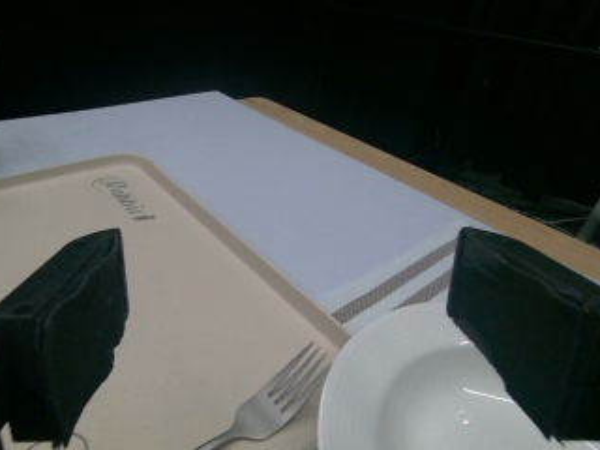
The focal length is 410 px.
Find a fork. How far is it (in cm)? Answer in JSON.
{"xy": [272, 413], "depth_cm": 22.6}
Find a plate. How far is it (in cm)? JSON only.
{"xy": [417, 394], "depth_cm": 22.5}
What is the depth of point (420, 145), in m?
1.547
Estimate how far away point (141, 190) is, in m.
0.427
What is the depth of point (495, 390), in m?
0.234
